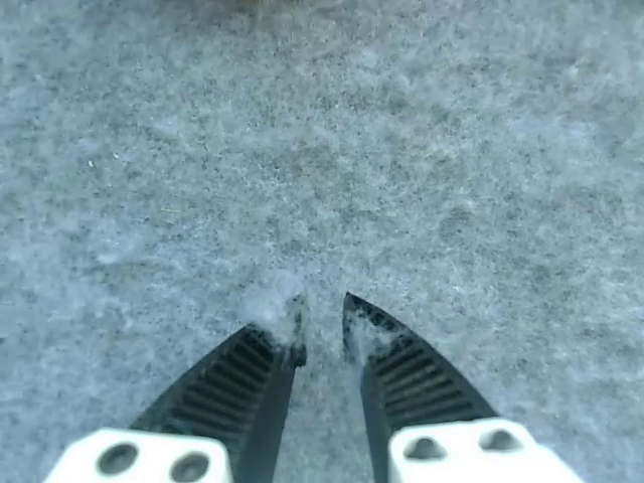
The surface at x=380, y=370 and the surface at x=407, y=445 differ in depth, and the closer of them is the surface at x=407, y=445.
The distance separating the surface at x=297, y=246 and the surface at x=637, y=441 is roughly 10.8 cm.
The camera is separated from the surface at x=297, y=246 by 13.5 cm.
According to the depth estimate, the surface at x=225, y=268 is 13.6 cm from the camera.
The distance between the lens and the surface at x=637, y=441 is 12.3 cm.
